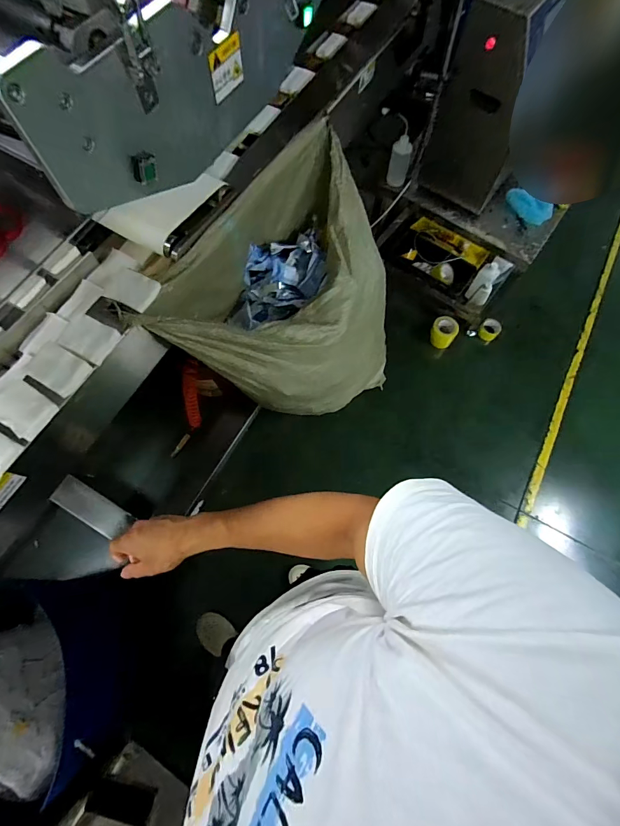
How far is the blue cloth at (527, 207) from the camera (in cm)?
138.4
